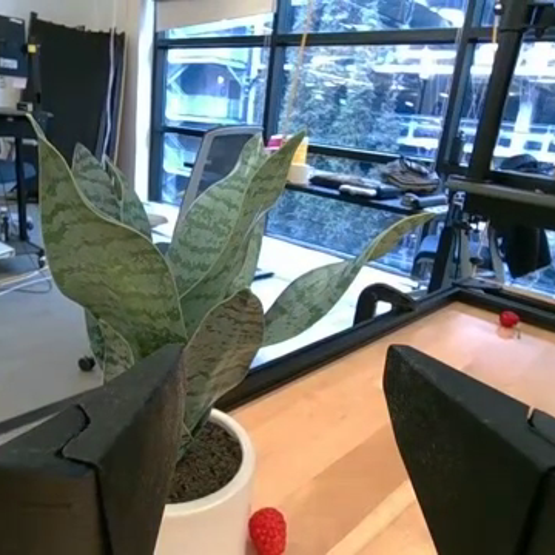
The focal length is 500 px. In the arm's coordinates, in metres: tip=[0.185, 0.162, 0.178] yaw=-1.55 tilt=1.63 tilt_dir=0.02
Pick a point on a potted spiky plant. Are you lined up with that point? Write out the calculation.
Potted spiky plant: at (171, 298)
Where the gripper would land, going straight down: below the image
Error right in the image ~ -0.038 m
Error up in the image ~ 0.091 m
Image right, in the arm's axes = (cos(yaw), sin(yaw)) = (cos(-1.55), sin(-1.55)) = (0.021, -1.000)
Image up, in the arm's axes = (-sin(yaw), cos(yaw)) = (1.000, 0.021)
Move = error right * image right + error up * image up = -0.038 * (0.021, -1.000) + 0.091 * (1.000, 0.021) = (0.090, 0.040) m
Target = tip + move = (0.185, 0.162) + (0.090, 0.040) = (0.275, 0.202) m
Distance to move = sqrt(0.090**2 + 0.040**2) = 0.098 m
Lined up (within 0.02 m)? 0.098 >= 0.02, so no
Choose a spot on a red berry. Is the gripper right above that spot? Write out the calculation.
Red berry: at (267, 524)
Where the gripper would land, going straight down: below the image
Error right in the image ~ 0.024 m
Error up in the image ~ 0.153 m
Image right, in the arm's axes = (cos(yaw), sin(yaw)) = (cos(-1.55), sin(-1.55)) = (0.021, -1.000)
Image up, in the arm's axes = (-sin(yaw), cos(yaw)) = (1.000, 0.021)
Move = error right * image right + error up * image up = 0.024 * (0.021, -1.000) + 0.153 * (1.000, 0.021) = (0.154, -0.021) m
Target = tip + move = (0.185, 0.162) + (0.154, -0.021) = (0.339, 0.141) m
Distance to move = sqrt(0.154**2 + (-0.021)**2) = 0.155 m
Lined up (within 0.02 m)? 0.155 >= 0.02, so no
